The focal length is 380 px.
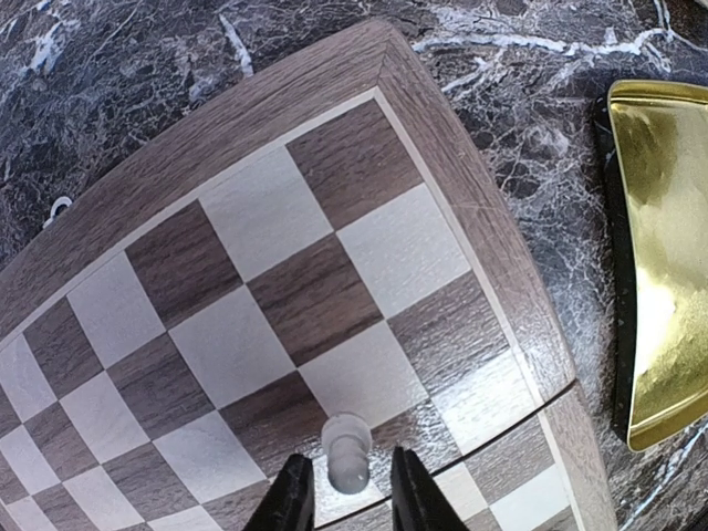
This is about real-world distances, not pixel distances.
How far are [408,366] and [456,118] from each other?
78 millimetres

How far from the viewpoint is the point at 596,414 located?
0.145 m

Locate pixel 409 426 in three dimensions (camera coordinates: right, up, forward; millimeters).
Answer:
(21, -51, 114)

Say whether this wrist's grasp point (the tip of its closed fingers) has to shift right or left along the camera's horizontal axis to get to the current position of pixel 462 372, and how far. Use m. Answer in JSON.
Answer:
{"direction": "right", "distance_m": 0.035}

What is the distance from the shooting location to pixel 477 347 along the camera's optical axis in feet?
0.371

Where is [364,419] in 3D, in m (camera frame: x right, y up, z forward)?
(0.006, -0.048, 0.113)

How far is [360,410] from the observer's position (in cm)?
11.3

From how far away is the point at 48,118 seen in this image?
0.416ft

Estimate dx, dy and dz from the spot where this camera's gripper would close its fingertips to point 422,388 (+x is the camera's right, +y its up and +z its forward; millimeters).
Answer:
(22, 16, 21)

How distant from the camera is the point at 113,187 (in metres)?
0.107

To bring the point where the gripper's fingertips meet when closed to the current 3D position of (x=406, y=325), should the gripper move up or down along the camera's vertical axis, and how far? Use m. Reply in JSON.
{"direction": "up", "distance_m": 0.036}

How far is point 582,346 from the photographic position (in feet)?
0.465

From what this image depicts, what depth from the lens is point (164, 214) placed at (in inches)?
4.25

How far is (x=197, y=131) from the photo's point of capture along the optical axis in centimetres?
10.7

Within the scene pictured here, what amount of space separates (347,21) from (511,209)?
0.099 metres

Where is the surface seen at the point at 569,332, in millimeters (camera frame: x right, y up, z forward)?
(96, -28, 141)

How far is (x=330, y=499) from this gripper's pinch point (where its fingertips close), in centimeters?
3.6

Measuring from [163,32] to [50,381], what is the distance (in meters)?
0.147

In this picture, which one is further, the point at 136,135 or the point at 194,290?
the point at 136,135

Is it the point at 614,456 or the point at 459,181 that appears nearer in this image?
the point at 459,181

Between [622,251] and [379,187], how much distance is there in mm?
110

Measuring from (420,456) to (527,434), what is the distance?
40 mm

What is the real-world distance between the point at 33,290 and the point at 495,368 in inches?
6.51

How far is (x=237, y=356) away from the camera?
4.38 inches
